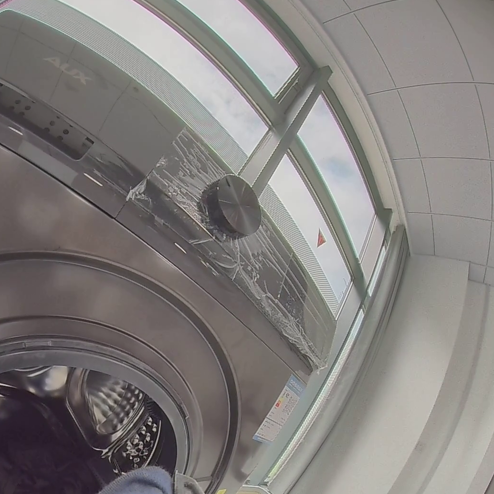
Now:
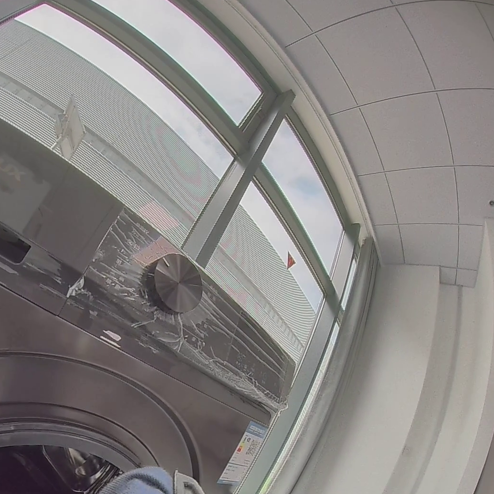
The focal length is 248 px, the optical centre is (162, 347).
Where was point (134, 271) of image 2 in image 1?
[196, 186]
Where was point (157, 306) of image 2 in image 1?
[216, 224]
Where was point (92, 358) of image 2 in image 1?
[146, 272]
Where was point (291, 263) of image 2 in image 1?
[321, 241]
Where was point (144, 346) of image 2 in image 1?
[200, 267]
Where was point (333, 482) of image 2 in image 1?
[344, 470]
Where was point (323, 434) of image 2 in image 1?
[339, 420]
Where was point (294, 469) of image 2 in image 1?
[307, 453]
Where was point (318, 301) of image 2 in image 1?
[345, 284]
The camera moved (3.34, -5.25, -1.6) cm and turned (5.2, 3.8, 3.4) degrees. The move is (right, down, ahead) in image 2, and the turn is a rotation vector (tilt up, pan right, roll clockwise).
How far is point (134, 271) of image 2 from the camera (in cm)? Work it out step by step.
Same point in image 1: (196, 186)
Lens distortion: too large to triangulate
Depth ≈ 21.9 cm
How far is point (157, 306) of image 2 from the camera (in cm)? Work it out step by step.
Same point in image 1: (216, 224)
Lens distortion: too large to triangulate
Depth ≈ 23.3 cm
